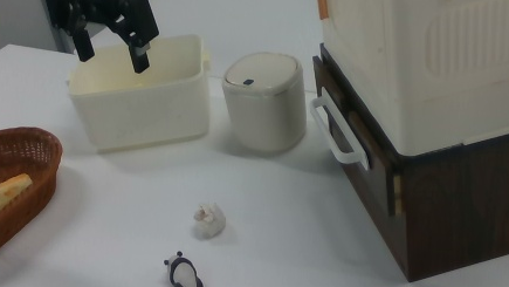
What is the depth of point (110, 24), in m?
0.835
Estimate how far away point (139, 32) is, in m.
0.825
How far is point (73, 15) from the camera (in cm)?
86.1
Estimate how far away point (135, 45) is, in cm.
84.3
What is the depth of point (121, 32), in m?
0.840
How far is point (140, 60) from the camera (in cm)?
86.0
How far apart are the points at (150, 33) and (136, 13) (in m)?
0.034
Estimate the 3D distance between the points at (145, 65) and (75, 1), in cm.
11.2
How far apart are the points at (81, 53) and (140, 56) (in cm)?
10.0
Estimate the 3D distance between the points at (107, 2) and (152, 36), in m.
0.065
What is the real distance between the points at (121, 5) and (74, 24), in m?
0.072
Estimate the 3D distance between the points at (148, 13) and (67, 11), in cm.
13.7
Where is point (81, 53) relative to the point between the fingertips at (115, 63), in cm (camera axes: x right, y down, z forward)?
-4.5, -1.4, 0.6
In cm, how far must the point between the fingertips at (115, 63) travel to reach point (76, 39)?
5.7
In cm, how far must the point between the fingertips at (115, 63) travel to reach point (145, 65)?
5.7
